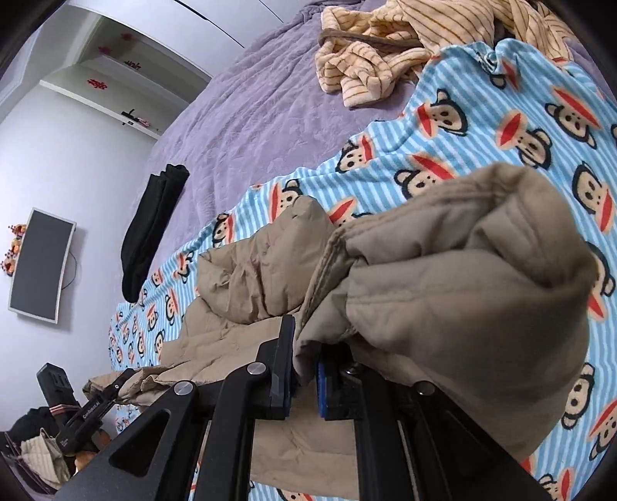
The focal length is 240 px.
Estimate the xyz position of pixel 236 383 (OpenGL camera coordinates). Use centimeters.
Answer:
(-2.2, -4.0, -6.9)

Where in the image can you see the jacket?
(462, 292)

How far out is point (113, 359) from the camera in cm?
68.2

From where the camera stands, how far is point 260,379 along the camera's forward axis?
0.237 ft

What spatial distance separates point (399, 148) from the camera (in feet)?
0.862

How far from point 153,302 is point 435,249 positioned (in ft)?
2.226

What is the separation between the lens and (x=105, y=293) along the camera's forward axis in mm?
1275

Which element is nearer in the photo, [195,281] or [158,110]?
[195,281]

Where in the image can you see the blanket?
(481, 127)

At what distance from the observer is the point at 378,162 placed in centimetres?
27.1

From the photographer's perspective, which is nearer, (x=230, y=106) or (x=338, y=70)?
(x=338, y=70)

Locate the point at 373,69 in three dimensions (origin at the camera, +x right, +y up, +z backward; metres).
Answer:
(0.110, 0.297, -0.260)

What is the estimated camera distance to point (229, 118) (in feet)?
1.919

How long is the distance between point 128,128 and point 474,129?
2488 millimetres

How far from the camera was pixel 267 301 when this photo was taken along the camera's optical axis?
0.959 ft

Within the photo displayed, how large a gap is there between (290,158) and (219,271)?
24.1 cm

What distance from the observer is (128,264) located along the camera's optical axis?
2.061 feet

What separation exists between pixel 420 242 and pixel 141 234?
79.2 cm

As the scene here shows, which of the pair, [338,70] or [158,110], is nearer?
[338,70]
